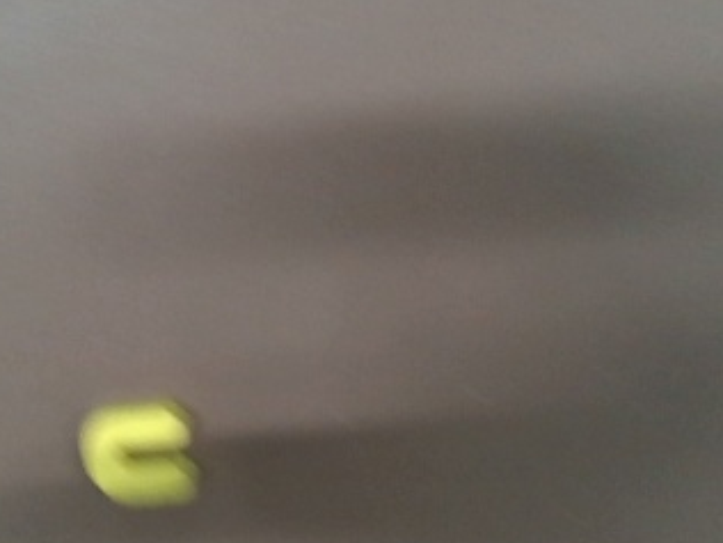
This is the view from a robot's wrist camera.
**Question:** Give me the range from the camera to the spot at (319, 521). Report lengths in mm. Number only.
**Answer:** 227

**Question:** distance from camera to the spot at (577, 266) in mm? Number only.
**Answer:** 218

**Question:** Range to the spot at (687, 218) in mm? Number only.
**Answer:** 217

